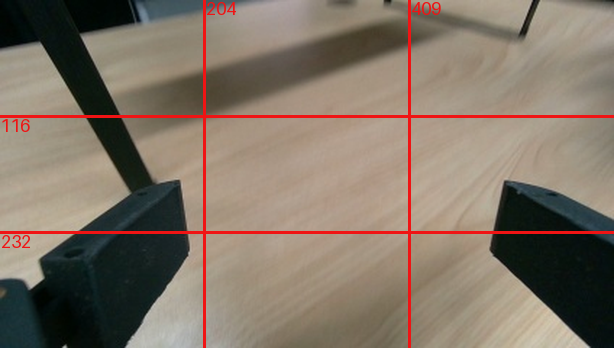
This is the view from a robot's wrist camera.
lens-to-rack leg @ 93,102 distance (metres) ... 0.15
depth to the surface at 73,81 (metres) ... 0.14
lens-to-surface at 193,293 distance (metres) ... 0.13
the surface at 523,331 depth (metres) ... 0.12
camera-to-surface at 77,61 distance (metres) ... 0.14
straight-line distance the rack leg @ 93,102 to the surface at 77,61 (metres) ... 0.02
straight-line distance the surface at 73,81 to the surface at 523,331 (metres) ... 0.22
